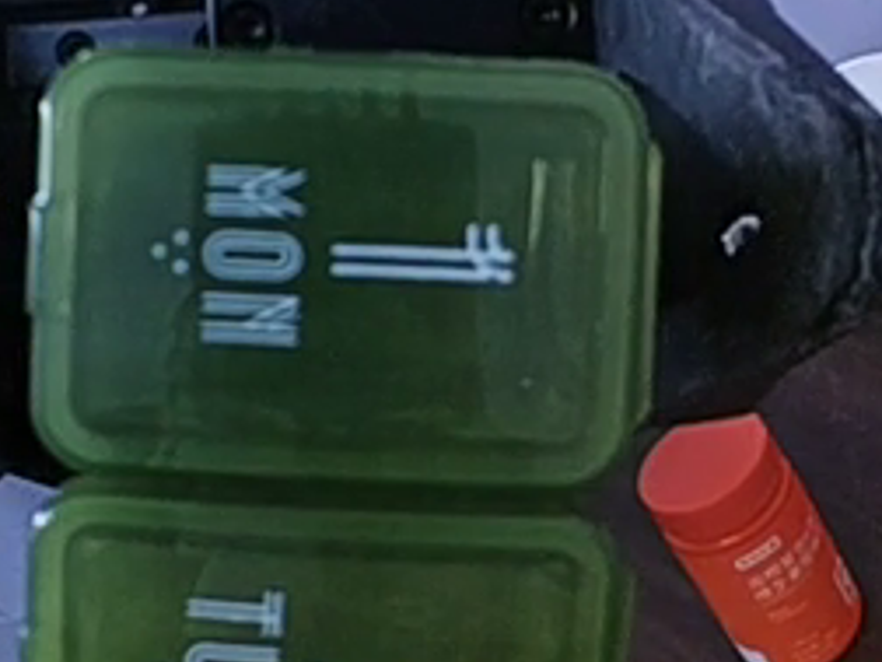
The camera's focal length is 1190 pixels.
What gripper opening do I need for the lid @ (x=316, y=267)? I'd put it at 26 mm.
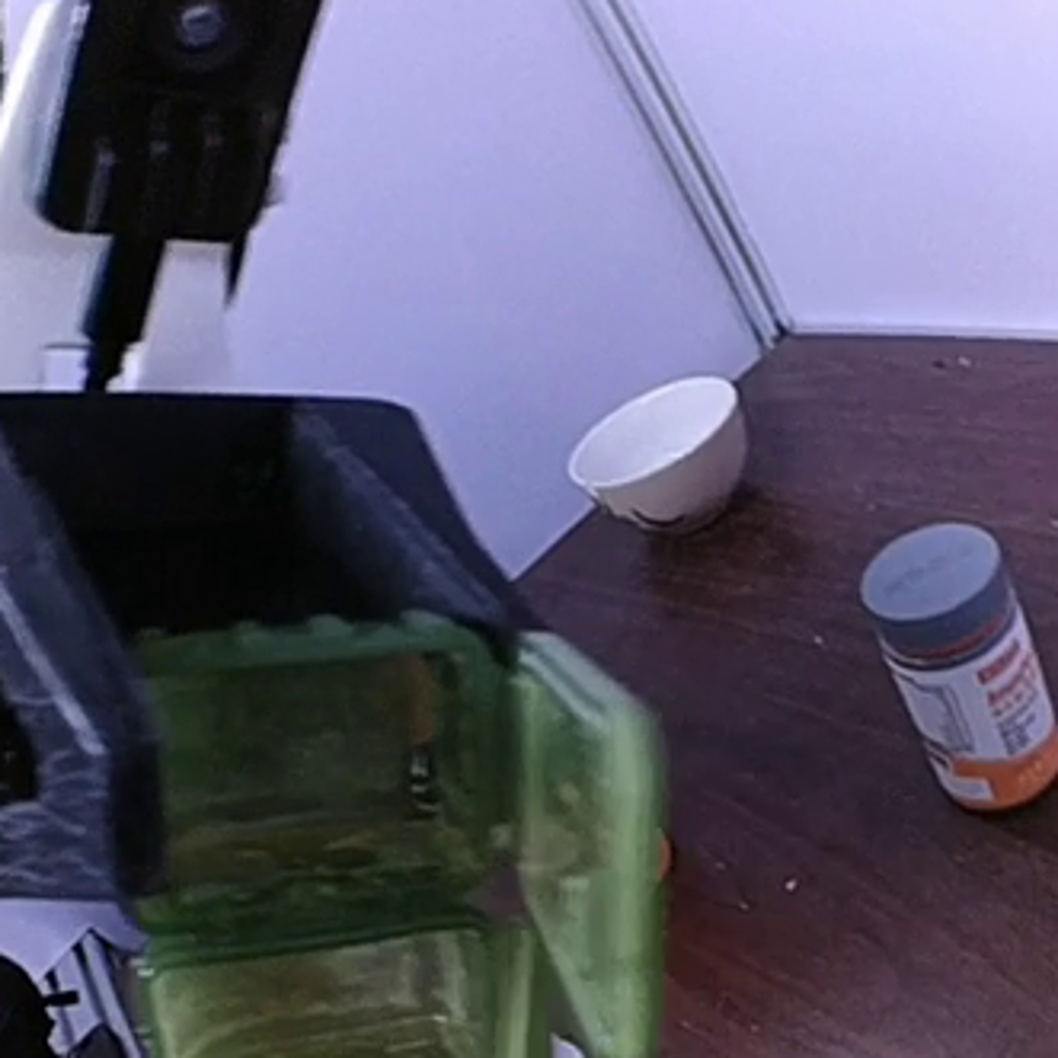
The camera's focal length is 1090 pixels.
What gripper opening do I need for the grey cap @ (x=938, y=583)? I'd put it at 50 mm.
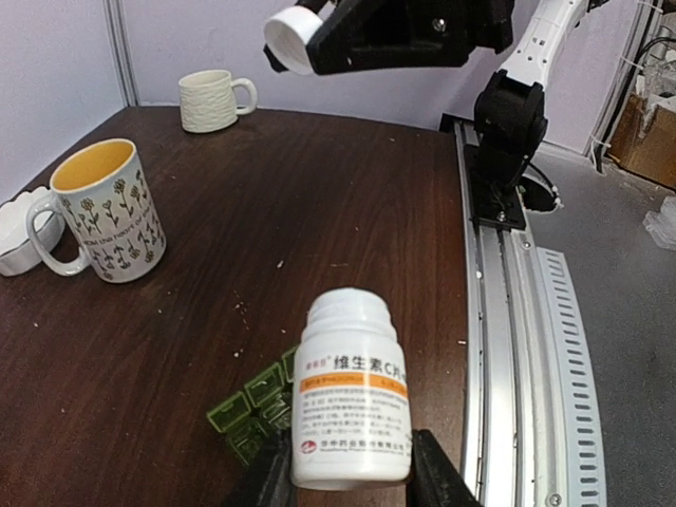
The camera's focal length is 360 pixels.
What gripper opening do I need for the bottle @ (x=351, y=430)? I'd put it at 30 mm.
